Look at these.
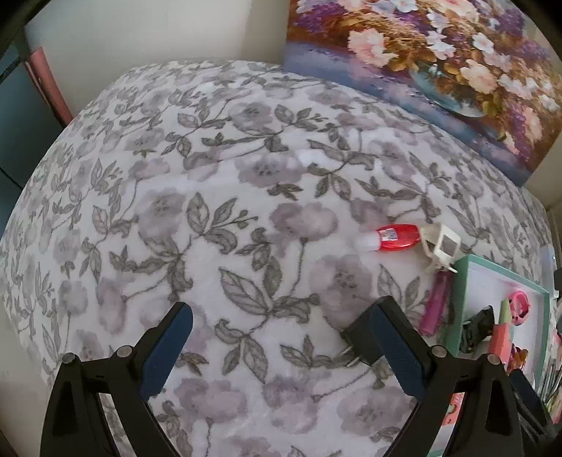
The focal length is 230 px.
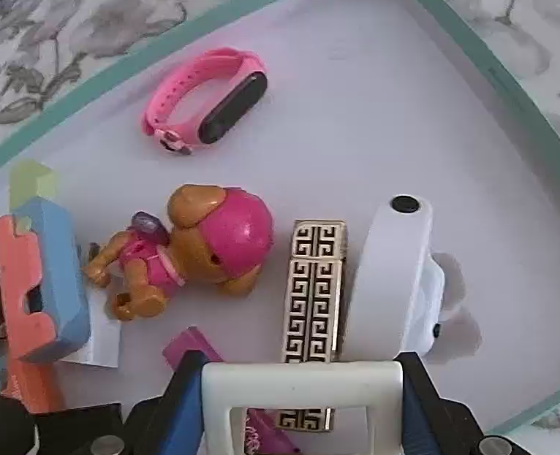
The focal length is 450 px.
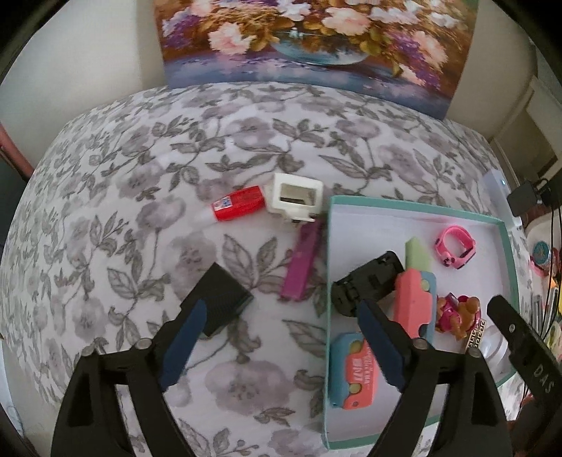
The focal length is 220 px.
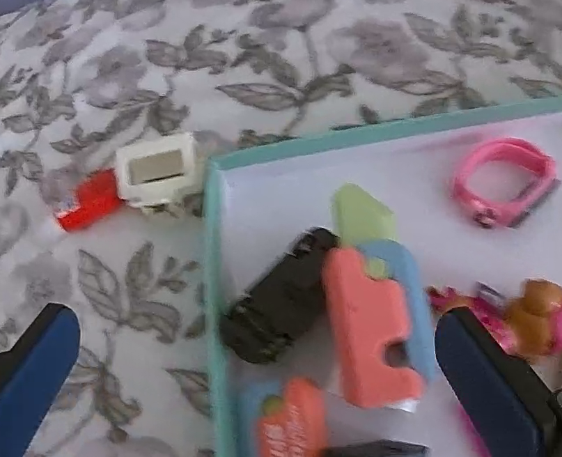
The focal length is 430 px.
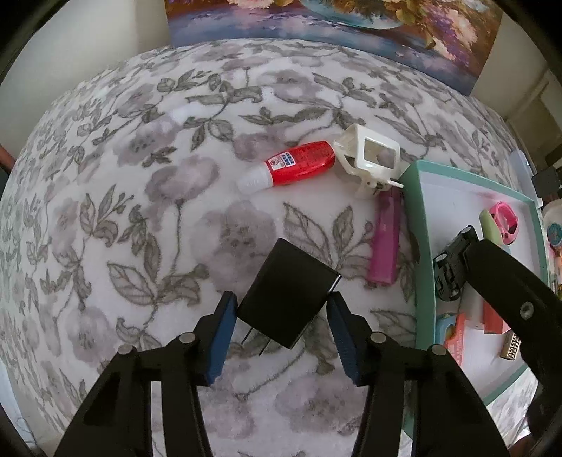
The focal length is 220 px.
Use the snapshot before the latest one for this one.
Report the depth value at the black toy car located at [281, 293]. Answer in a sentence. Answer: The black toy car located at [281, 293] lies at roughly 0.206 meters from the camera.
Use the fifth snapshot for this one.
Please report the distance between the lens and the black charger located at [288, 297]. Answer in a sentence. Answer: The camera is separated from the black charger located at [288, 297] by 0.114 meters.
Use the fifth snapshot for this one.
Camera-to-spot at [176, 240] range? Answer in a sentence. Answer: The spot at [176, 240] appears at a camera distance of 0.147 meters.
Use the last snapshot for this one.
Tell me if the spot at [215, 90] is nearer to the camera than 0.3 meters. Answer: yes
